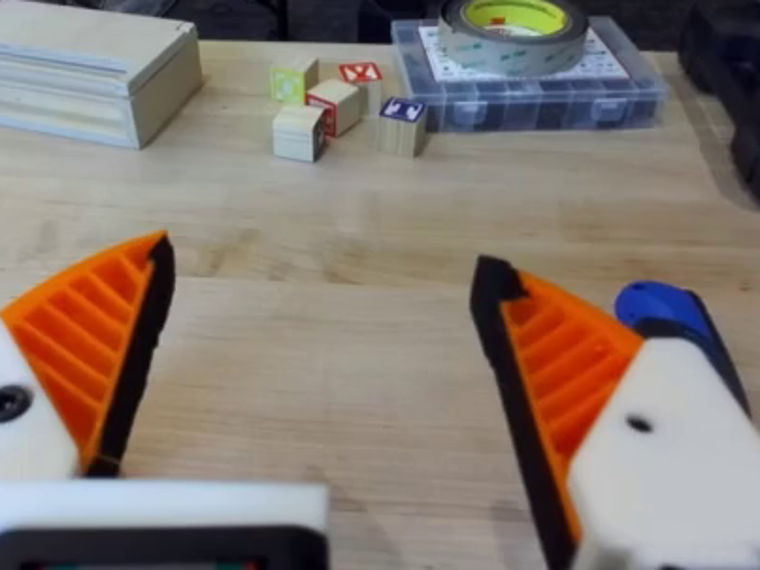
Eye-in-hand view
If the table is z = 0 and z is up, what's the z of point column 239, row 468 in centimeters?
Approximately 0.0 cm
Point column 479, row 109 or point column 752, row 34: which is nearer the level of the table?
Point column 479, row 109
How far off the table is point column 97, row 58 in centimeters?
Approximately 5.1 cm
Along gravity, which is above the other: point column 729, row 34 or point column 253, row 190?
Point column 729, row 34
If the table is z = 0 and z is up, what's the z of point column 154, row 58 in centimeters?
Approximately 5.2 cm
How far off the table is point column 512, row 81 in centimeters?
Approximately 3.4 cm
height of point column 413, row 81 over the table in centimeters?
Approximately 3.2 cm
